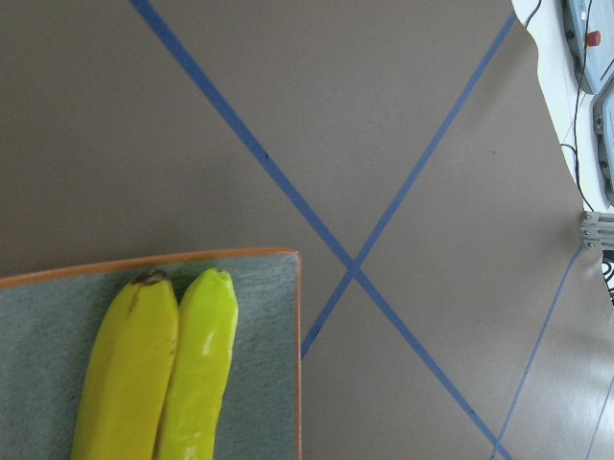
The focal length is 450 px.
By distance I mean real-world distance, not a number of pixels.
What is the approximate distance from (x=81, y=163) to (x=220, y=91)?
0.339 feet

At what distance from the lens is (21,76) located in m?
0.232

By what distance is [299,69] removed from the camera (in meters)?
0.346

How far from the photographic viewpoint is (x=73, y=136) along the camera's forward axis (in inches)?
9.87

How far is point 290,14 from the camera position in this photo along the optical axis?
0.336m

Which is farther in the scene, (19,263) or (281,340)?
(281,340)

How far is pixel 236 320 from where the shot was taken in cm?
25.0

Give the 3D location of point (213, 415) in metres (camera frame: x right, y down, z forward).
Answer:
(-0.050, 0.099, 0.240)

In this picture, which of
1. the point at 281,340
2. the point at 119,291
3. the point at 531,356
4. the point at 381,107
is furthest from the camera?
the point at 531,356

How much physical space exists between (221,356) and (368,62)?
0.934 ft

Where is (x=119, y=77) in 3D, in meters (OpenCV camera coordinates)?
(-0.111, -0.092, 0.263)

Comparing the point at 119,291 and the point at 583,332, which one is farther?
the point at 583,332

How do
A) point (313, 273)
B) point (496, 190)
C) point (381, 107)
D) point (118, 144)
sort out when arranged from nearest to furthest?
point (118, 144), point (313, 273), point (381, 107), point (496, 190)

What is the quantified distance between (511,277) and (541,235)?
9.9cm

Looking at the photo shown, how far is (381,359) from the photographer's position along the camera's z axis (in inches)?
17.38

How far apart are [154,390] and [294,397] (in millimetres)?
108

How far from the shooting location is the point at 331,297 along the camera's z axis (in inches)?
15.38

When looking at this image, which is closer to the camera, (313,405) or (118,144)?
(118,144)

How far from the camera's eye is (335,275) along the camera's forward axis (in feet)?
1.282

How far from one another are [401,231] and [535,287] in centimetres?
33.2

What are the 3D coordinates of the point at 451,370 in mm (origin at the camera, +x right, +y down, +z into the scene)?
(170, 164, 526)

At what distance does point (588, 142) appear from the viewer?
103.2 cm

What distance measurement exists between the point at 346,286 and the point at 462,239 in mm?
188
